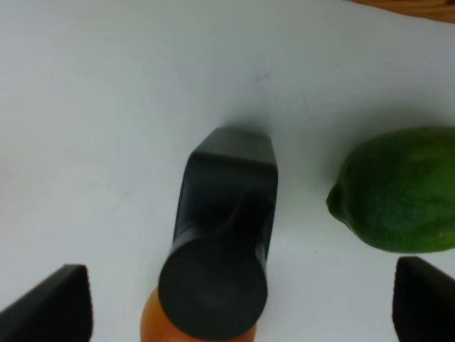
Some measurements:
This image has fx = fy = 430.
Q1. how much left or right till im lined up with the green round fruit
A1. Right: 74 mm.

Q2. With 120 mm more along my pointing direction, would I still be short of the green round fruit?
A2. No.

